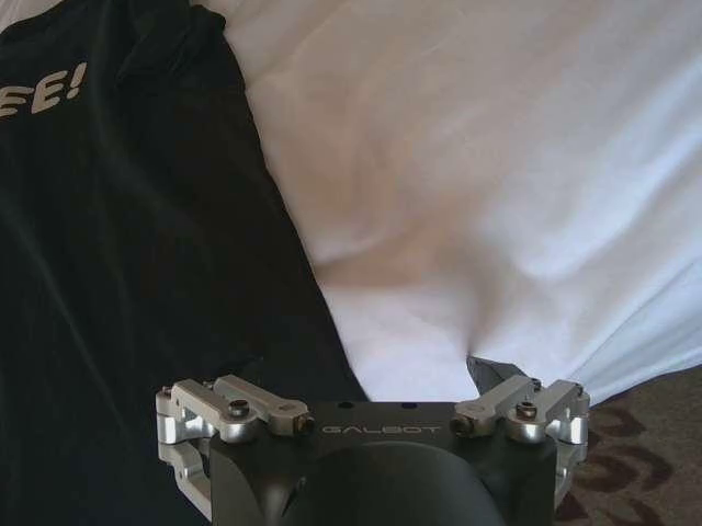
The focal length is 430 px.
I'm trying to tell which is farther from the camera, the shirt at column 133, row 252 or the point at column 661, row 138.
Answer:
shirt at column 133, row 252
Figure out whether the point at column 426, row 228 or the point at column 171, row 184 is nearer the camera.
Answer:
point at column 426, row 228
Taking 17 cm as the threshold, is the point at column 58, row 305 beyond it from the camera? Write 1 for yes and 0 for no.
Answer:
1
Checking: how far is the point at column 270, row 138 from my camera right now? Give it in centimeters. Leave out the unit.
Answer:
25.4
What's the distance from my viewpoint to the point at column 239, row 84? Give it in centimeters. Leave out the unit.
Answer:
27.2
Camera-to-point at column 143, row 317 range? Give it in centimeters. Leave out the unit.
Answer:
24.3
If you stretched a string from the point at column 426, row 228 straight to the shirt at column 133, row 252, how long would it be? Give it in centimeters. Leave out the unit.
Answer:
17.1
